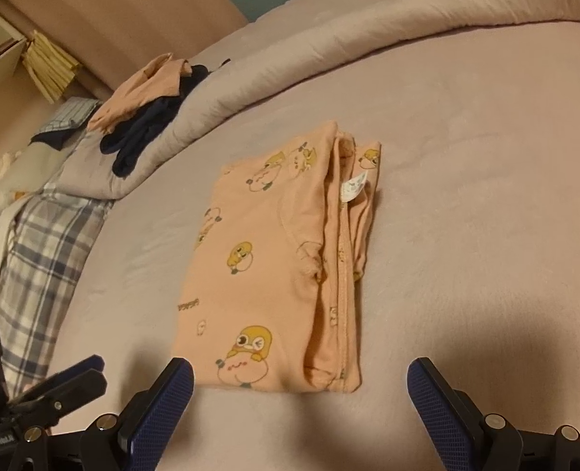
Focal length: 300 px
What is the distance between the point at column 355, row 369 and the point at column 391, row 180, measured point to point in cm? Leave out the unit. 14.4
Where in the image do you see a white label, and how far from the camera (in cm)? column 354, row 187, 20.3 cm
Can the camera see the garment right now? Yep.
Where in the image do you see a rolled duvet, and how far from the camera (in cm)? column 352, row 38, 35.6 cm
Please tell me the depth of the point at column 439, row 268 as seen from the camera. Report lengths in cm. Leave out the unit. 15.6
